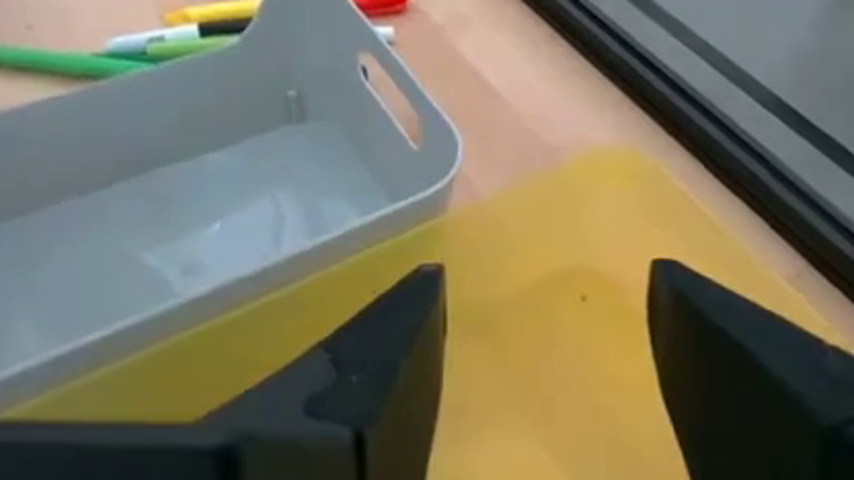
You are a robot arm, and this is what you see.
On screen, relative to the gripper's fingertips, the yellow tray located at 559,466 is lower.
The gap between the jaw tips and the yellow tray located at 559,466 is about 16 centimetres.
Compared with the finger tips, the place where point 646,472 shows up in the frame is lower.
